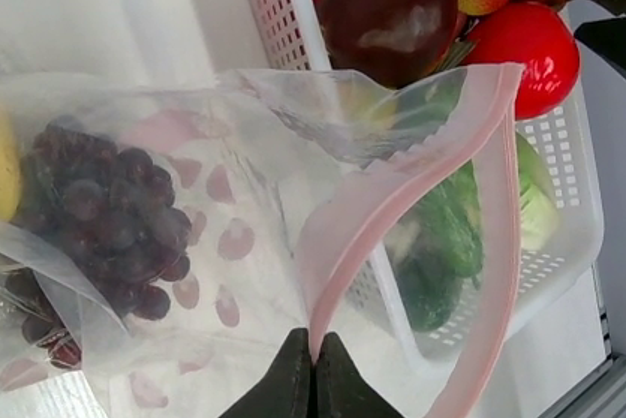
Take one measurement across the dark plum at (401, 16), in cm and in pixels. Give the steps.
Physical size ~ 8.3 cm
Edges: (325, 39), (456, 0)
Size in the image = sqrt((456 - 325)**2 + (39 - 0)**2) = 137 px
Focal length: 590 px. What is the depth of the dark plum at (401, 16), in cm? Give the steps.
Distance = focal length * physical size / size in the image = 590 * 8.3 / 137 = 35.7 cm
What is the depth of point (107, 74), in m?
0.369
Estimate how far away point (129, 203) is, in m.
0.316
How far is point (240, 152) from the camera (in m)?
0.354
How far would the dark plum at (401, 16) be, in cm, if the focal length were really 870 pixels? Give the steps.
Distance = focal length * physical size / size in the image = 870 * 8.3 / 137 = 52.7 cm
